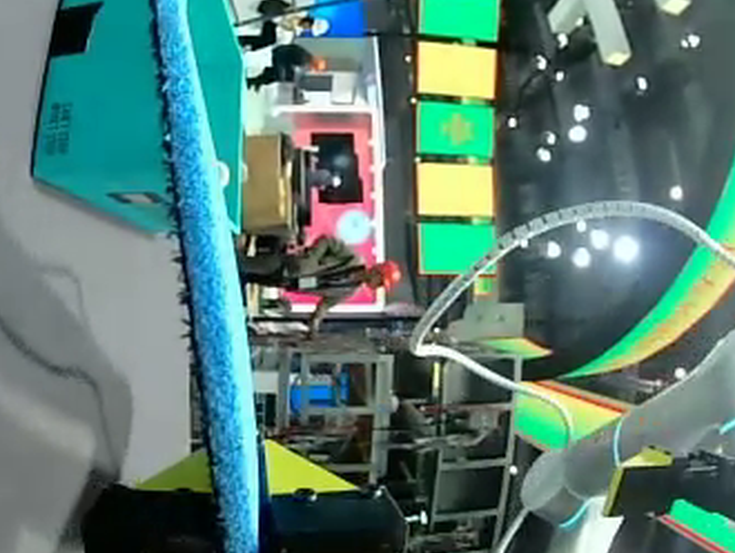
closest to lens, the spot at pixel (32, 467) or the spot at pixel (373, 170)	the spot at pixel (32, 467)
the spot at pixel (154, 154) depth estimate	0.35 m
estimated depth of the spot at pixel (535, 152)	7.12 m
depth of the spot at pixel (65, 7)	0.34 m
